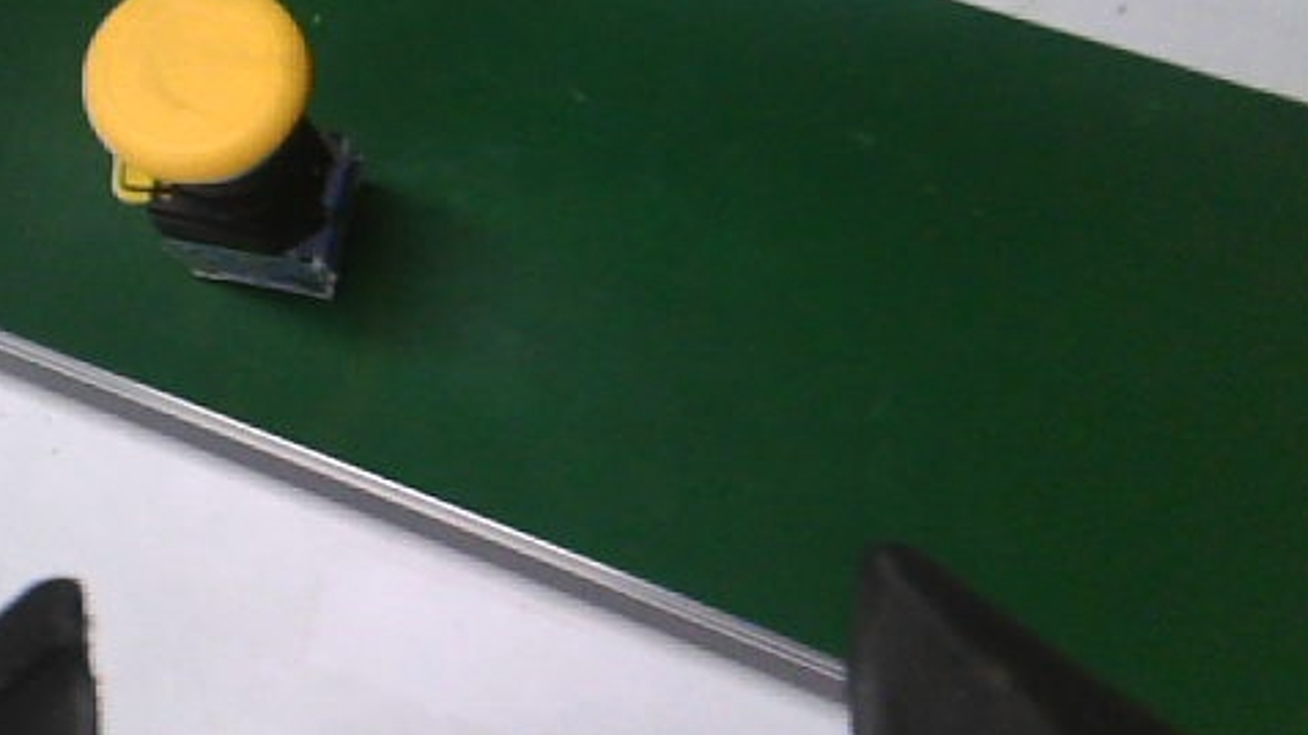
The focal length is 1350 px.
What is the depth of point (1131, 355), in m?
0.275
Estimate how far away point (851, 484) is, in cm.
27.0
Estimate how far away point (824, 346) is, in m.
0.279
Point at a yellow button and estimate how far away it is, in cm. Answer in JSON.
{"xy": [198, 67], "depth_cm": 21.7}
